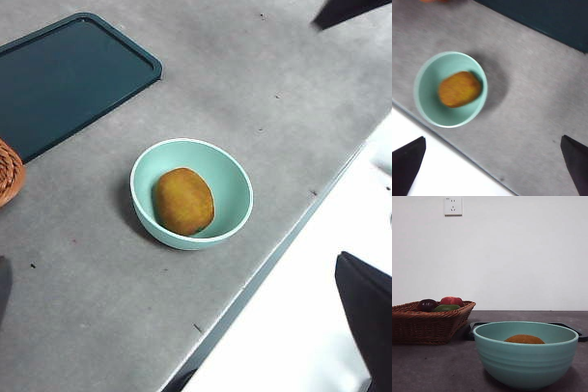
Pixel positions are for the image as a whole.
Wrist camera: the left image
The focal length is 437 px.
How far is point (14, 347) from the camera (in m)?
0.354
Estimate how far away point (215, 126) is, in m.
0.556
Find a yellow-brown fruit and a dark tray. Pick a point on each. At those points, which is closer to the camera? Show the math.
Yellow-brown fruit: at (183, 201), depth ≈ 42.1 cm
Dark tray: at (47, 80), depth ≈ 54.3 cm
Comparison: 42.1 < 54.3
Closer to the camera: yellow-brown fruit
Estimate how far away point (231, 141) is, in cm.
54.5
